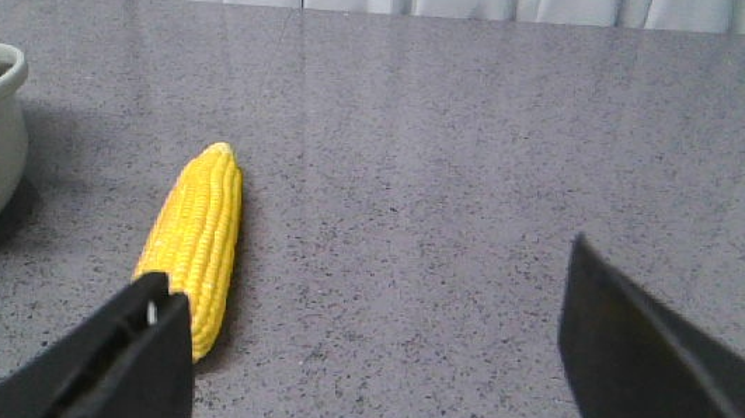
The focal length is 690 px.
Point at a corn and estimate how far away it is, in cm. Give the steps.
Location: (190, 246)
Endpoints: (148, 240), (234, 256)
Span in pixels = sqrt((234 - 148)^2 + (256 - 240)^2) = 87 px
Actual span: about 4.7 cm
Distance = focal length * actual span / span in pixels = 690 * 4.7 / 87 = 37.3 cm
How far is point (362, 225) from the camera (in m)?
0.467
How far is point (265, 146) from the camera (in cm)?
54.3
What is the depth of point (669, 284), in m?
0.433
